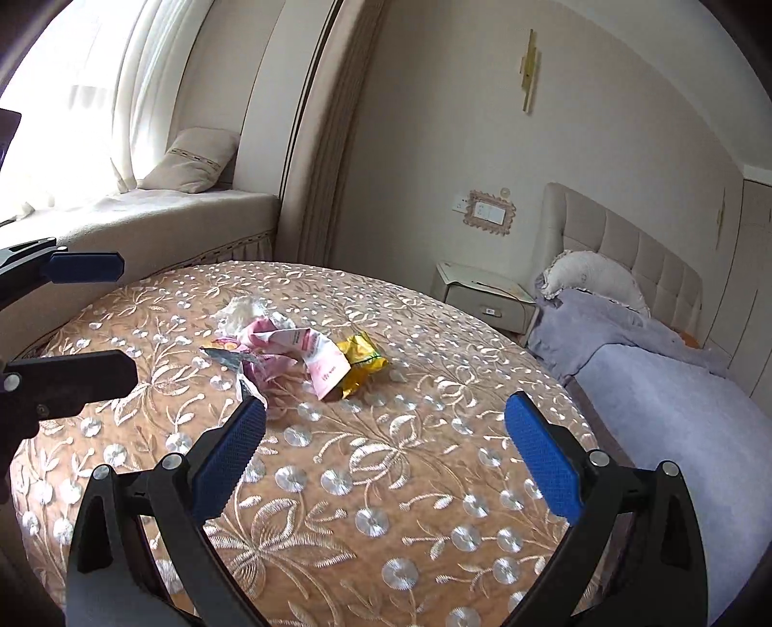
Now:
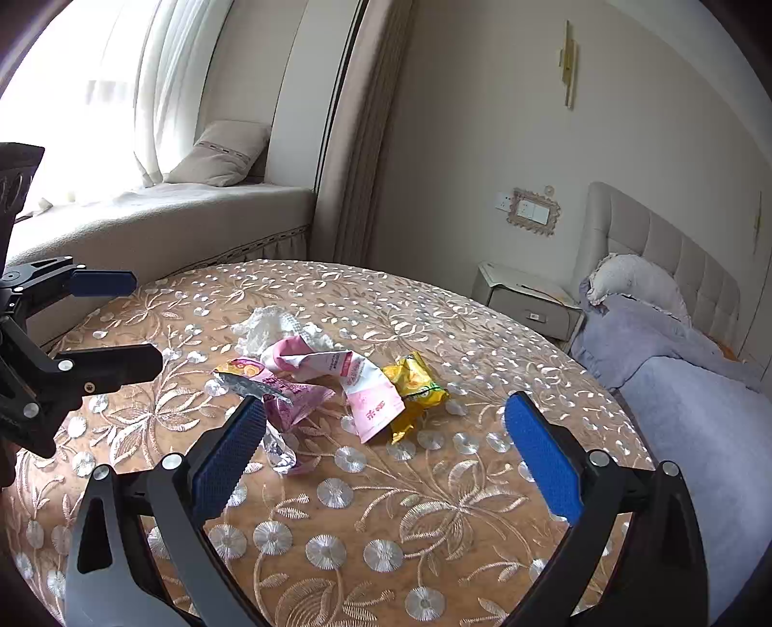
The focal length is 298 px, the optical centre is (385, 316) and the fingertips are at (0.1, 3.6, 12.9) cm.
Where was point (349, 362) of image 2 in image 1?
[308, 337]
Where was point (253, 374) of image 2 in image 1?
[232, 348]
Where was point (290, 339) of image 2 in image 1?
[261, 321]
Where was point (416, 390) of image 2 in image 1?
[362, 359]
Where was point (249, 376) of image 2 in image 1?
[228, 350]
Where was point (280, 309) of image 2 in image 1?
[252, 299]
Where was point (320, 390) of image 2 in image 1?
[285, 359]
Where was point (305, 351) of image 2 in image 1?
[273, 329]
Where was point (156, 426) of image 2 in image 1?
[153, 393]
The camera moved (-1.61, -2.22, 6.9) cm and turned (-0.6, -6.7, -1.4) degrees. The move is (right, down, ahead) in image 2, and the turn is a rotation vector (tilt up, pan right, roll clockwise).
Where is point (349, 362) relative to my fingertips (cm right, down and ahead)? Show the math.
In image 1: (308, 337)
Lens distortion: small
Without the rotation = (308, 337) rotated by (0.6, 6.7, 1.4) degrees = (344, 332)
Disparity in y = 332 - 362 = -30 px
Pixels from centre = 332 - 316 = 16 px
Depth = (focal length * move down - pixels from centre * move ahead) / disparity = (298 * (-2.22) - 16 * 6.9) / (-30) = (-661.56 - 110.4) / (-30) = -771.96 / (-30) = 25.7 cm
Right of the camera = (x - centre x) * depth / focal length = (349 - 385) * 25.7 / 298 = -3.1 cm
Down from the camera = (y - centre y) * depth / focal length = (362 - 316) * 25.7 / 298 = 4.0 cm
Offset = (right, down, depth) - fingertips = (-3.1, 4.0, 25.7) - (0.1, 3.6, 12.9) = (-3.2, 0.4, 12.8) cm
Is that point where the fingertips would close? no
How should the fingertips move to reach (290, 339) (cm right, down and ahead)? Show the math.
In image 1: (261, 321)
Lens distortion: small
Without the rotation = (261, 321) rotated by (0.6, 6.7, 1.4) degrees = (300, 315)
Disparity in y = 315 - 339 = -24 px
Pixels from centre = 315 - 316 = -1 px
Depth = (focal length * move down - pixels from centre * move ahead) / disparity = (298 * (-2.22) - (-1) * 6.9) / (-24) = (-661.56 - (-6.9)) / (-24) = -654.66 / (-24) = 27.3 cm
Right of the camera ≈ -9.0 cm
Down from the camera ≈ 2.2 cm
Offset = (right, down, depth) - fingertips = (-9.0, 2.2, 27.3) - (0.1, 3.6, 12.9) = (-9.1, -1.4, 14.4) cm
Is that point where the fingertips would close? no
